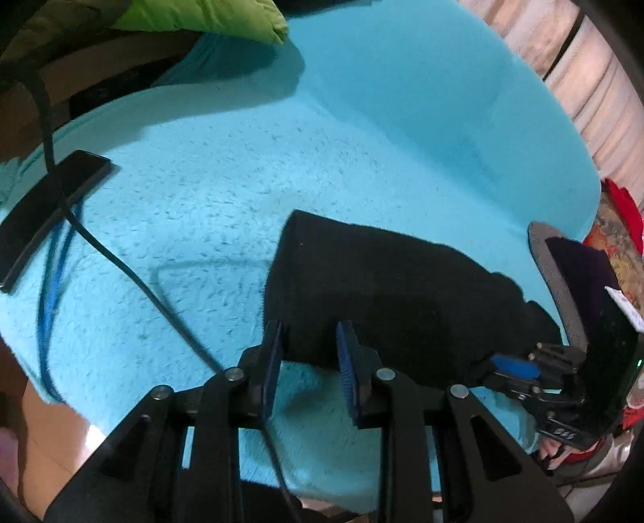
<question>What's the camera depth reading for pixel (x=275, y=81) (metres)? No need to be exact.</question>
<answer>0.49 m</answer>
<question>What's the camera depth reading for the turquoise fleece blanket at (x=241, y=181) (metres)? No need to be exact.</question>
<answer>0.23 m</answer>
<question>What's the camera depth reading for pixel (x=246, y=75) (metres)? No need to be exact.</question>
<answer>0.47 m</answer>
